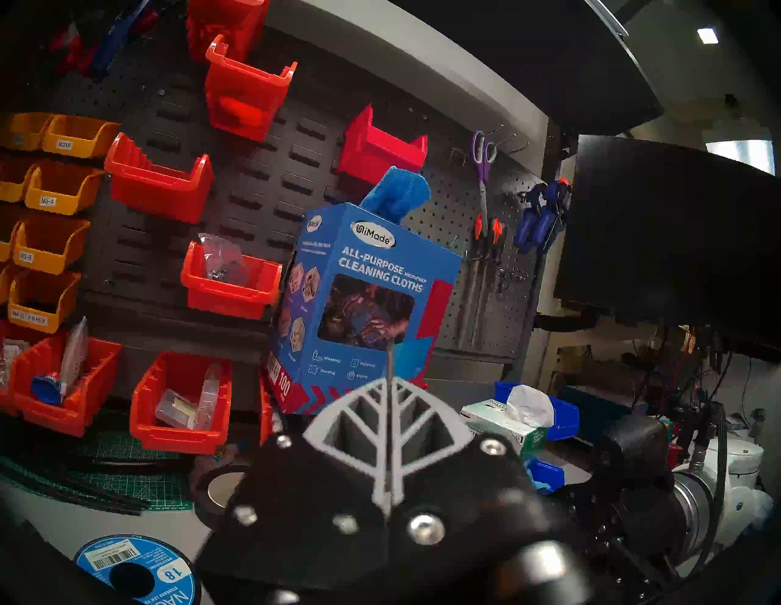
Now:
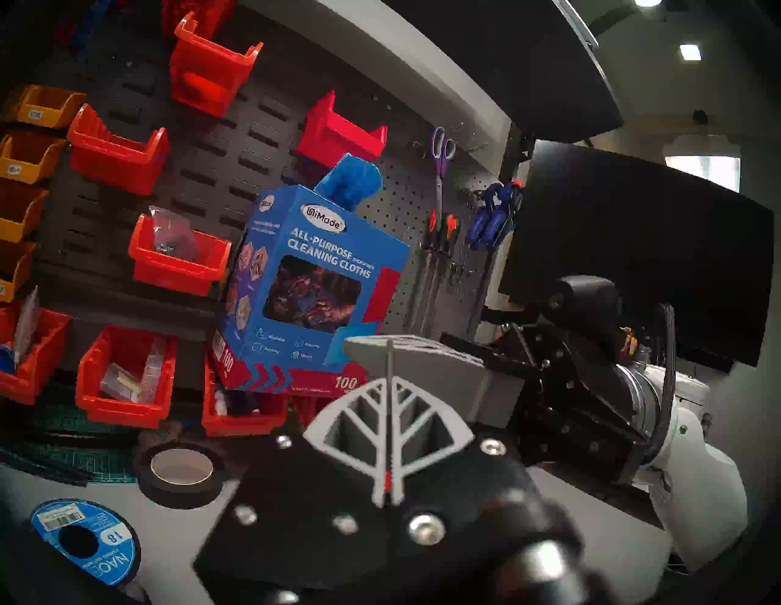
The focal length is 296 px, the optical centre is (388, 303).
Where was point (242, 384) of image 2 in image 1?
[300, 406]
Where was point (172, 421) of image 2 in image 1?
[229, 444]
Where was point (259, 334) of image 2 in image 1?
[314, 356]
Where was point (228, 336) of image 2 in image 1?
[283, 358]
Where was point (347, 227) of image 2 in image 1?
[396, 241]
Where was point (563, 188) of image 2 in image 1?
[613, 183]
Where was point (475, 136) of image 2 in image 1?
[515, 137]
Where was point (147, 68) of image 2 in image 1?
[181, 96]
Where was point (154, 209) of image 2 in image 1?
[204, 236]
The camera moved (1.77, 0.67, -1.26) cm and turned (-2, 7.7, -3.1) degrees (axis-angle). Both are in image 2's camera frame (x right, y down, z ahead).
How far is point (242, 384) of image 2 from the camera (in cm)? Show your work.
Match in image 1: (300, 406)
Lens distortion: small
Without the rotation = (300, 406) rotated by (2, -7.7, 3.1) degrees = (250, 393)
Shift in y = 393 − 384 = 9 px, too small to triangulate
Estimated depth ≈ 32.0 cm
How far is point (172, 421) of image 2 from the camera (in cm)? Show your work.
Match in image 1: (229, 444)
Lens distortion: too large to triangulate
Estimated depth ≈ 43.3 cm
